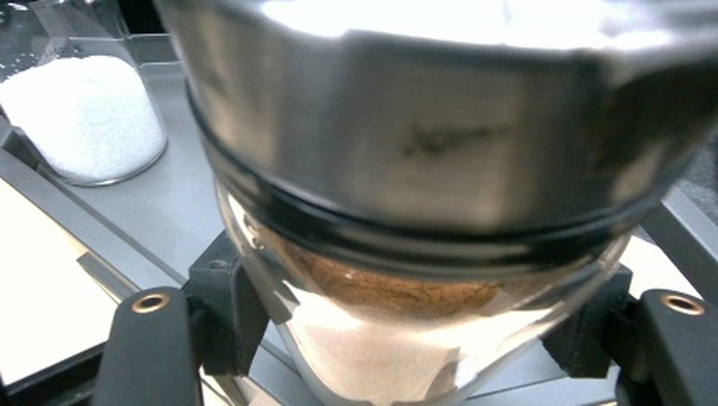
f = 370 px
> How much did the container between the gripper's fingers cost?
The photo doesn't show what it cost, so I can't tell.
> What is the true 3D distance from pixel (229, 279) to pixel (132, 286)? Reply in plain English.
About 9.3 cm apart.
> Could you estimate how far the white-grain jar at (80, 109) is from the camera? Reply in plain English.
The depth is 16.9 cm.
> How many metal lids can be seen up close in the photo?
There is one metal lid seen up close.
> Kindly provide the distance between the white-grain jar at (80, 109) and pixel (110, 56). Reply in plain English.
Just about 2.8 cm.
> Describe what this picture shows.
A clear container with a shiny metal lid and brown contents sits between two black gripper fingers, with a clear container of white grains on a grey surface behind it.
